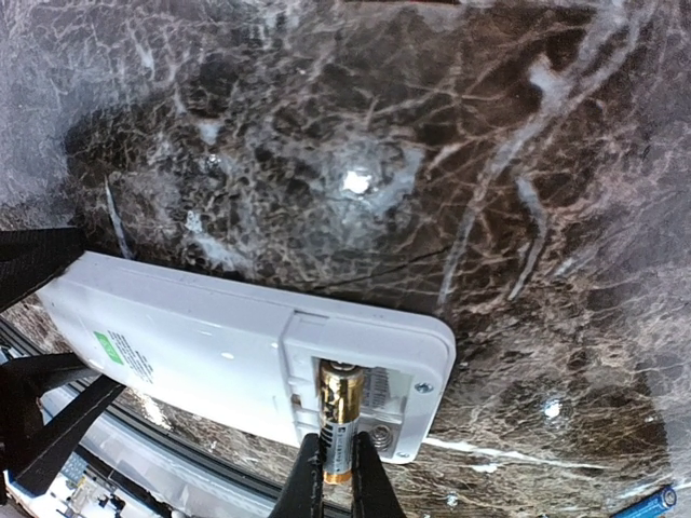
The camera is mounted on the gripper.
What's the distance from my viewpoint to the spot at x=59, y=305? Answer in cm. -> 9.7 centimeters
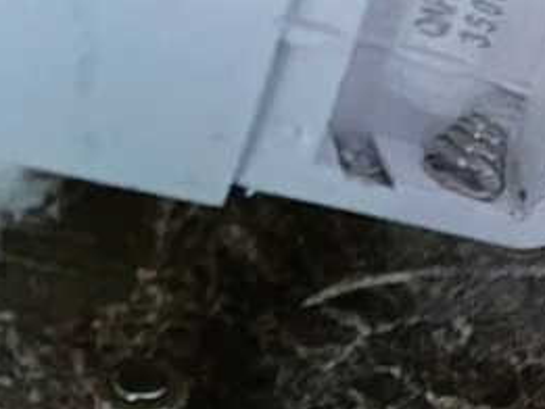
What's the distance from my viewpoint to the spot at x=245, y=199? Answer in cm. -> 8.0 centimeters
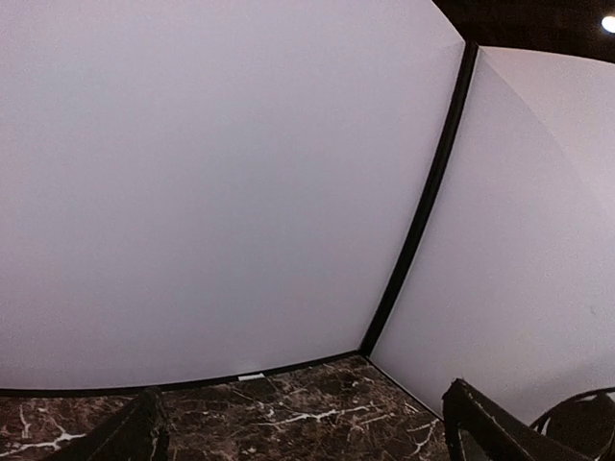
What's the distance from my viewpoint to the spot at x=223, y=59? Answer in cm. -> 43.2 centimeters
